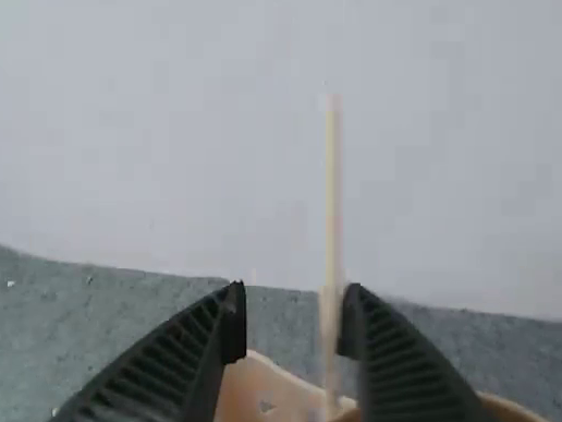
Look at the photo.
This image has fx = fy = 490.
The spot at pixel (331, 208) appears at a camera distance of 427 mm.
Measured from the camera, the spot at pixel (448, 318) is 406 mm away.
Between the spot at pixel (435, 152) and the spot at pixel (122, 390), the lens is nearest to the spot at pixel (122, 390).
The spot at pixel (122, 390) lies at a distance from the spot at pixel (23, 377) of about 445 mm.
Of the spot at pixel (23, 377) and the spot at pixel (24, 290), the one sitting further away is the spot at pixel (24, 290).
